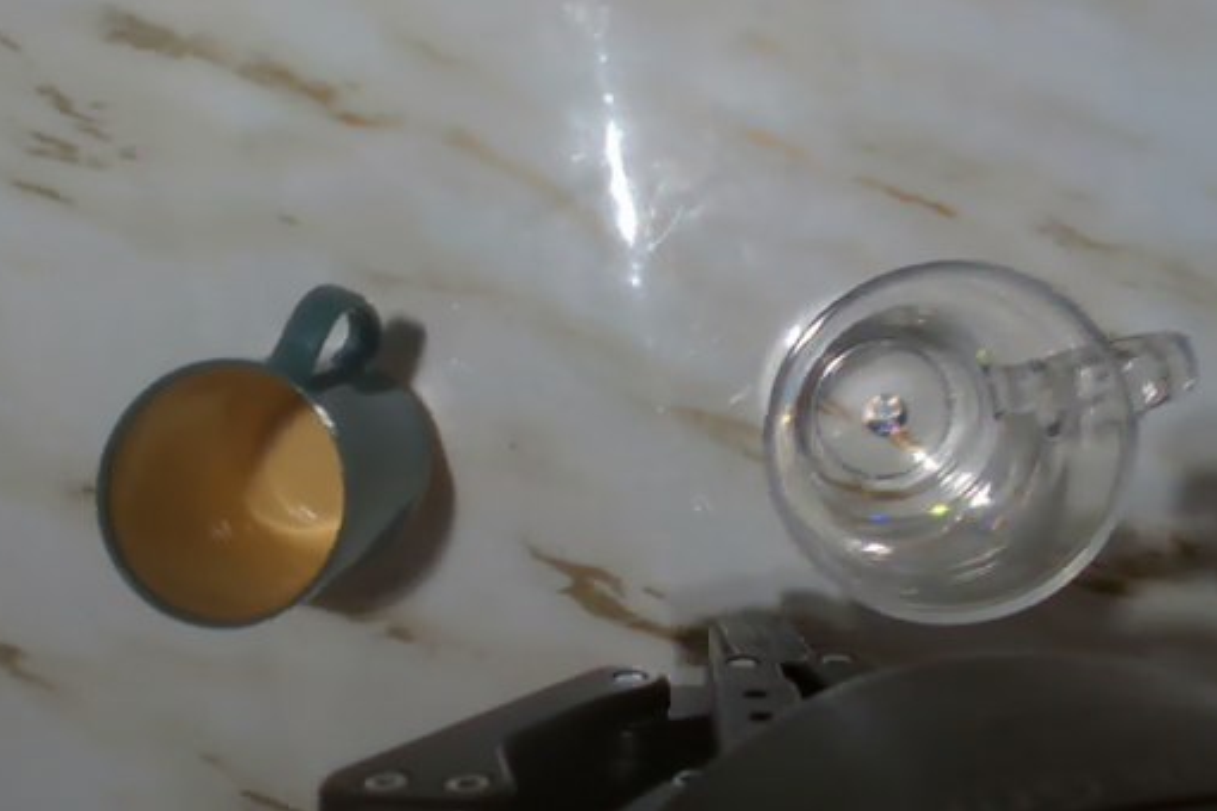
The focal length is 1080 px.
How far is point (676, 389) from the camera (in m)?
0.42
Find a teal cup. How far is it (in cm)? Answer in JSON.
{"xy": [266, 459], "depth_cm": 43.6}
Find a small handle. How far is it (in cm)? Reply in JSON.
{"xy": [330, 304], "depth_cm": 34.9}
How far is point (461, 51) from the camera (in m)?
0.42
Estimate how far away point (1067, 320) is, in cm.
27.4
